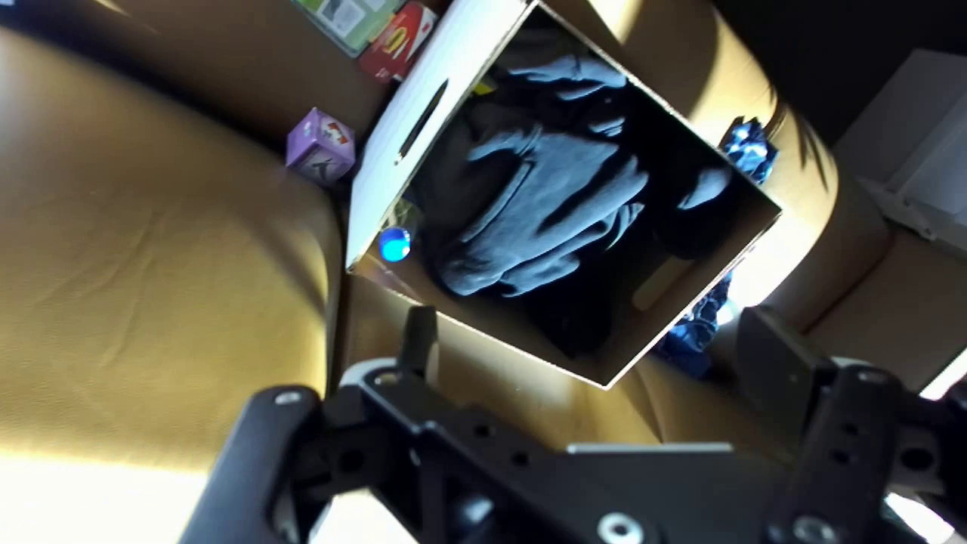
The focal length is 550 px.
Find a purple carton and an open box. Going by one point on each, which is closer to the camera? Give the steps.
Purple carton: pixel (320, 147), depth ≈ 68.6 cm
Open box: pixel (400, 143), depth ≈ 60.0 cm
Comparison: 60.0 < 68.6
Closer: open box
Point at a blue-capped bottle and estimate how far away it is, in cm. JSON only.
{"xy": [393, 244], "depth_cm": 59.7}
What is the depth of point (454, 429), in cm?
9.2
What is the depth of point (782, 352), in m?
0.14
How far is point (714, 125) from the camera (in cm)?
91.2
